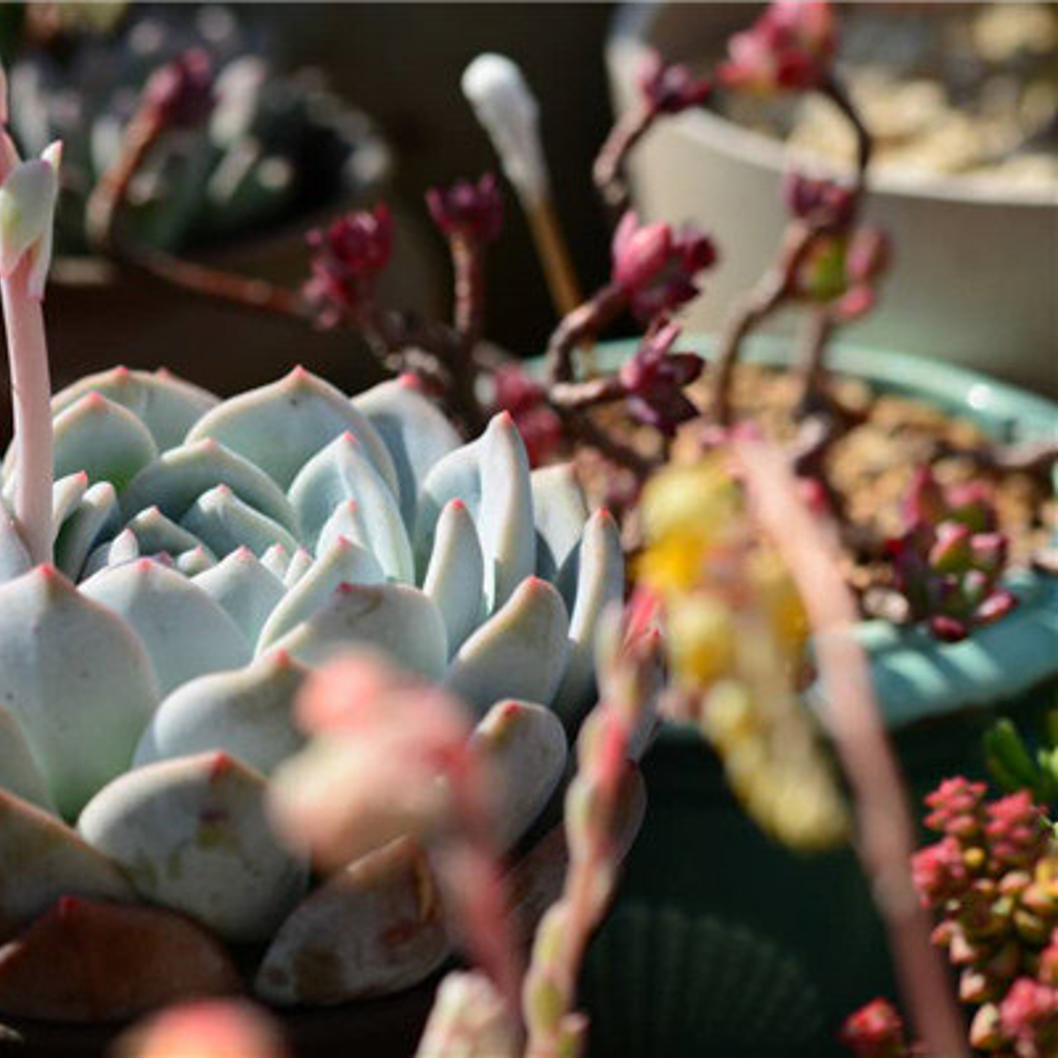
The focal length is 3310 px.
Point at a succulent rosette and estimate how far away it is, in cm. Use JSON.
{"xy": [146, 686], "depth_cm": 31.2}
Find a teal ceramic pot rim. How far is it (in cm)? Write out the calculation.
Location: (911, 649)
Edge pixels: (868, 347), (985, 702)
Span in pixels = √((985 - 868)² + (702 - 347)²) = 374 px
True span ≈ 4.7 cm
Depth = focal length · true span / span in pixels = 3310 · 4.7 / 374 = 41.6 cm
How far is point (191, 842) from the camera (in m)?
0.306
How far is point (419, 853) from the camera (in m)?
0.310
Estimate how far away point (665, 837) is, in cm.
41.9
